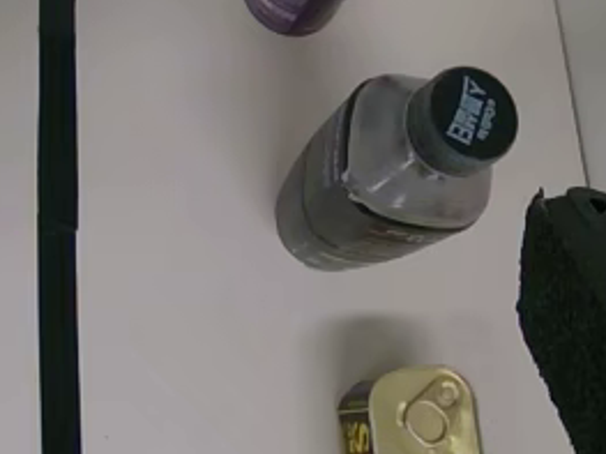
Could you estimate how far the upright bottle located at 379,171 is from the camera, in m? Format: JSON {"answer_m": 0.367}
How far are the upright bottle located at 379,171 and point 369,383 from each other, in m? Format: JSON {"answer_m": 0.127}
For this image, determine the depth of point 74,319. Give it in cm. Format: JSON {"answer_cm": 43.9}
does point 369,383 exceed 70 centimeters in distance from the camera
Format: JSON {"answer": false}
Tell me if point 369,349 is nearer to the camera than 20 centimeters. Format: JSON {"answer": false}
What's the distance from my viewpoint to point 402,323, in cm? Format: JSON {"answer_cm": 49.2}
